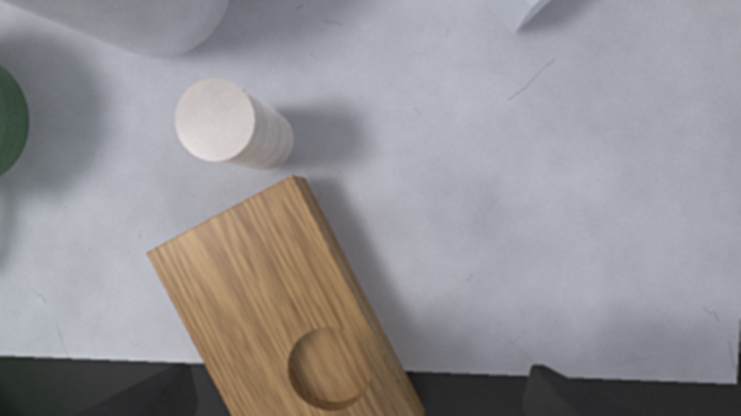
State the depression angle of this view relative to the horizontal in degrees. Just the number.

85

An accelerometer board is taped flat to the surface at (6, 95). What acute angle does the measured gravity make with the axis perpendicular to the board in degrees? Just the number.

80

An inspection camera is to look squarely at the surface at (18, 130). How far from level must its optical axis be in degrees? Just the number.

10

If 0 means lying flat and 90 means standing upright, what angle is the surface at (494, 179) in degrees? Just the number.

0

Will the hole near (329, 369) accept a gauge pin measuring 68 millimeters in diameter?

no

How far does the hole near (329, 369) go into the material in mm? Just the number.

8

